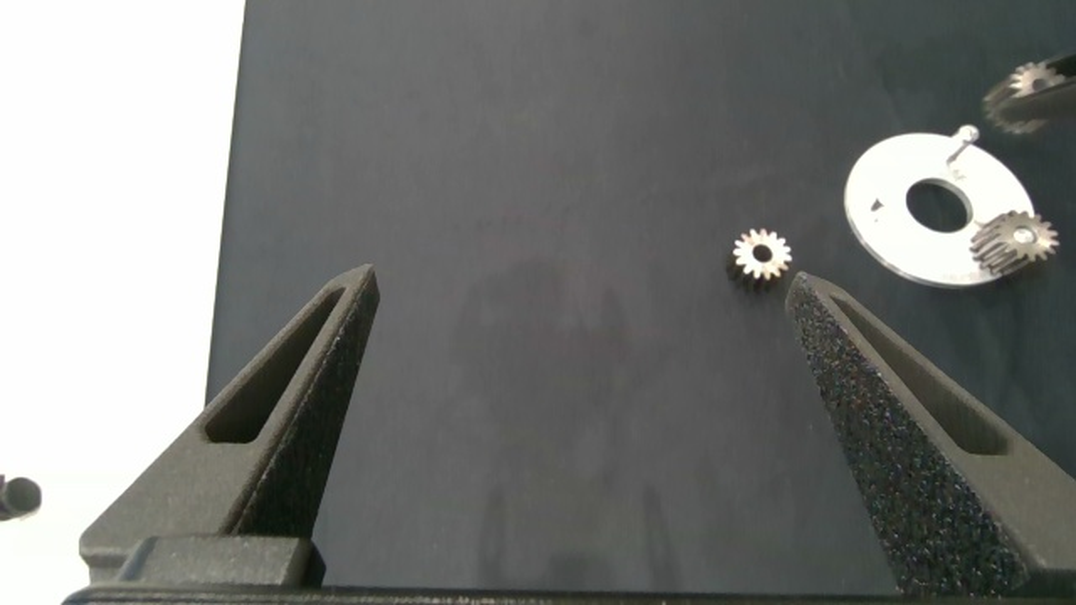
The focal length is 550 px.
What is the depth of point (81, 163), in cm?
50.6
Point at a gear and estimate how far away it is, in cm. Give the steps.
Location: (1014, 242)
Edge pixels: (1003, 214), (1023, 265)
Apparent size = √((1023 - 1003)² + (265 - 214)²) = 55 px
True size ≈ 4.0 cm
Depth = focal length × true size / apparent size = 550 × 4.0 / 55 = 40.0 cm
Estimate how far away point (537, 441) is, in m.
0.391
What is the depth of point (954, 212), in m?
0.439
